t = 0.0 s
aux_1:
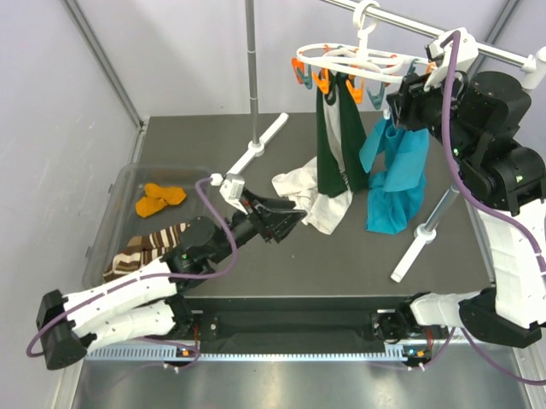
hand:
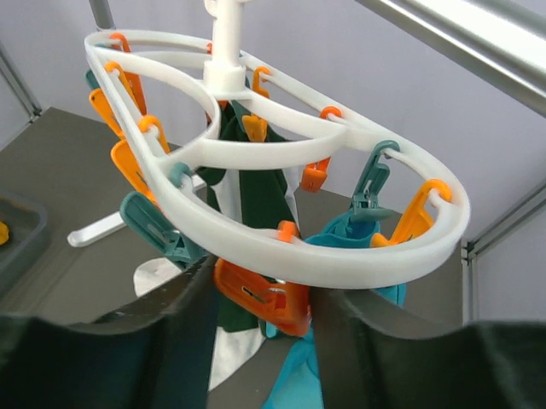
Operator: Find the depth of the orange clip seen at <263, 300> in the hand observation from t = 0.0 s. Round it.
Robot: about 5 in
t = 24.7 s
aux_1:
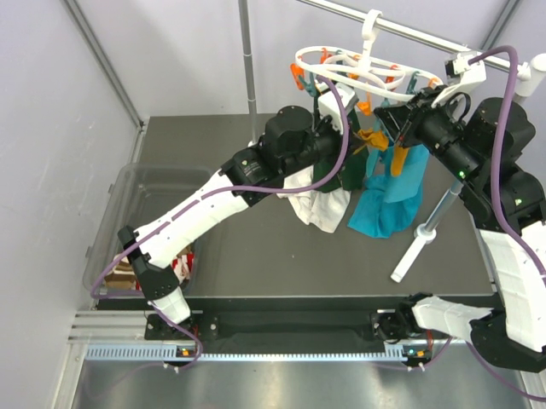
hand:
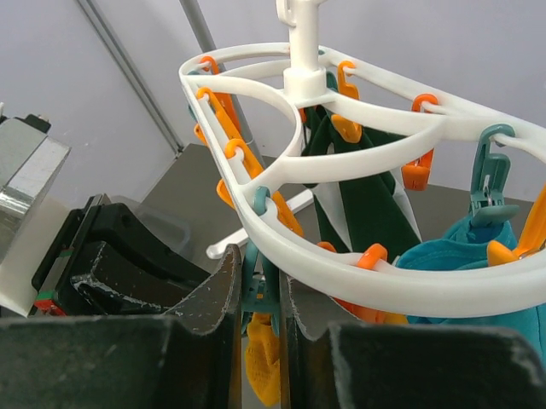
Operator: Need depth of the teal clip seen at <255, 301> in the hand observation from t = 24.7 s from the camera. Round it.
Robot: about 5 in
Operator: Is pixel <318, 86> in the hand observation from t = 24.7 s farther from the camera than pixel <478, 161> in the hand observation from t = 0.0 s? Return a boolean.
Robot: false
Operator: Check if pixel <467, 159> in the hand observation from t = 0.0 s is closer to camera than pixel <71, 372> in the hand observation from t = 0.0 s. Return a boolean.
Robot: false
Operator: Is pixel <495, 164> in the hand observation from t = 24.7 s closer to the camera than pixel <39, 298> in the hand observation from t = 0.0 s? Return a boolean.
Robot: true
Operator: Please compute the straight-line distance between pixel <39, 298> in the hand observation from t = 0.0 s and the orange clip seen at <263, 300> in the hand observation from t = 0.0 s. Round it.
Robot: about 26 in
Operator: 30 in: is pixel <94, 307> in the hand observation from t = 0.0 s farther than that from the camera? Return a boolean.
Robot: false
